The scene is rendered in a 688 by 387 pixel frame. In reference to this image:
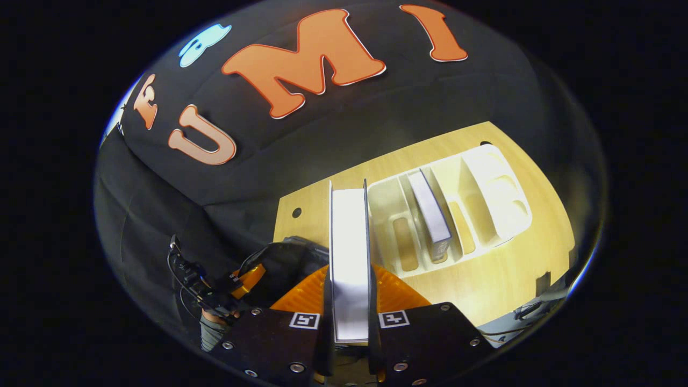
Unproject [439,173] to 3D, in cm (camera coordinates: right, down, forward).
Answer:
(23.1, -6.7, 37.7)

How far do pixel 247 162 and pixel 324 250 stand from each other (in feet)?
1.620

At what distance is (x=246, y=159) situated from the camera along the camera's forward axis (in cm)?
59.4

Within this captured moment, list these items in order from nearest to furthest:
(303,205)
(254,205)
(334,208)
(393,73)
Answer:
(334,208) → (393,73) → (303,205) → (254,205)

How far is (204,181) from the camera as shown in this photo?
64.8cm

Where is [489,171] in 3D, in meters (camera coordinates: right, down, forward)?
(0.340, -0.072, 0.299)

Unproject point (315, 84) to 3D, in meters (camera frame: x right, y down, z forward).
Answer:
(-0.082, -0.346, 0.364)

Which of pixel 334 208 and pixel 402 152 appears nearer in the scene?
pixel 334 208

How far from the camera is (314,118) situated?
48.5 centimetres

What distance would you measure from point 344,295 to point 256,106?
548 millimetres

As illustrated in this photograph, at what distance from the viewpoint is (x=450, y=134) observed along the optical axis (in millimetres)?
587

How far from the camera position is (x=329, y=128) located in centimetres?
53.6

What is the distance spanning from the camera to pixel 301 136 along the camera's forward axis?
1.804 feet

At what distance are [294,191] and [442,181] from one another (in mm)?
702

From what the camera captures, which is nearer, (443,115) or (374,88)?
(374,88)

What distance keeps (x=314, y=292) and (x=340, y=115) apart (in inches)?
21.09

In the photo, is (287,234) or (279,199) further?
(279,199)

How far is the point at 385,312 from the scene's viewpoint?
7.0 centimetres

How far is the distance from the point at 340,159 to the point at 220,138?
1.609 ft

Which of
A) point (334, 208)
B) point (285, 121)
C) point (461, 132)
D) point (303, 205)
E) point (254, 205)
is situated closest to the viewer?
point (334, 208)

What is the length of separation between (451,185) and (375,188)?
8.85 inches

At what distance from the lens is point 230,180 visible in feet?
2.255

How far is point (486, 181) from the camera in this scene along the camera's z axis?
0.291 metres
